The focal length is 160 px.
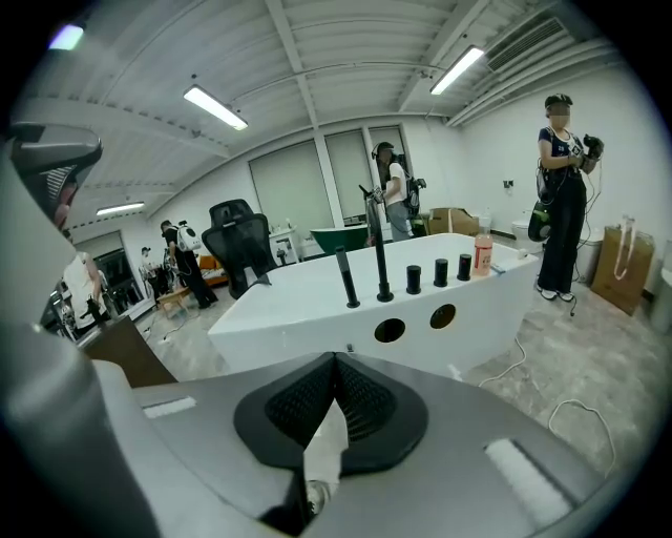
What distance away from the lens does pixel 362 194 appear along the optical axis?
123.84 inches

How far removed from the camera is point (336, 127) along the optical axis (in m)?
2.57

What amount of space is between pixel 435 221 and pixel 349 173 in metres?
1.94

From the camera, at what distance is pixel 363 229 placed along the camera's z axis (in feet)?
8.87

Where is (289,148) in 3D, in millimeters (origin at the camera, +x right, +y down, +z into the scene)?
(-1000, -2607, 2785)

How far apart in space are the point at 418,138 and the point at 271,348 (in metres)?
4.20

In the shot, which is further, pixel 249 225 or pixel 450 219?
pixel 450 219

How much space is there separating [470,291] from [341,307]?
17.73 inches

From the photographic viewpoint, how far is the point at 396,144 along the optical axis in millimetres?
2751

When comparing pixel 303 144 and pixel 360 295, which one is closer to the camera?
pixel 360 295

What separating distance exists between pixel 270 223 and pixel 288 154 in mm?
1543

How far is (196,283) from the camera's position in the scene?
6.949 ft

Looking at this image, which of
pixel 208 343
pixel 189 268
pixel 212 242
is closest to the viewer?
pixel 212 242

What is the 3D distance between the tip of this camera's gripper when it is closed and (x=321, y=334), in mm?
406

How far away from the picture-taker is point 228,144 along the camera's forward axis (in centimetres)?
228.0

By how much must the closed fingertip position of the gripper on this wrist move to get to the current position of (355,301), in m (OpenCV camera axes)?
(0.065, 0.037, 0.370)

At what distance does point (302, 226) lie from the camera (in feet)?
11.10

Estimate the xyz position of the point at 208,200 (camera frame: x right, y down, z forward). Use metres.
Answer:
(-3.029, -1.695, 2.955)

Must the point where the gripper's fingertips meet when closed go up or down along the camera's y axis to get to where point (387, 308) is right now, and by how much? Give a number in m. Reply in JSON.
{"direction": "down", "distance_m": 0.057}

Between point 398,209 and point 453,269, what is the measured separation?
4.194 feet

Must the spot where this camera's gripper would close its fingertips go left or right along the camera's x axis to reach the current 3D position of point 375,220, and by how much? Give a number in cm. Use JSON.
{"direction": "right", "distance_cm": 11.5}

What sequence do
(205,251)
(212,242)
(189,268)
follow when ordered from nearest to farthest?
(212,242), (189,268), (205,251)

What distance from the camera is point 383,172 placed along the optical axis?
1.59 metres

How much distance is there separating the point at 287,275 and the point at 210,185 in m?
3.82

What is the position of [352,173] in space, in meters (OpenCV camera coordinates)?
(0.328, -2.042, 2.987)

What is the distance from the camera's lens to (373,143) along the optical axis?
9.070 ft

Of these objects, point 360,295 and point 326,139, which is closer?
point 360,295
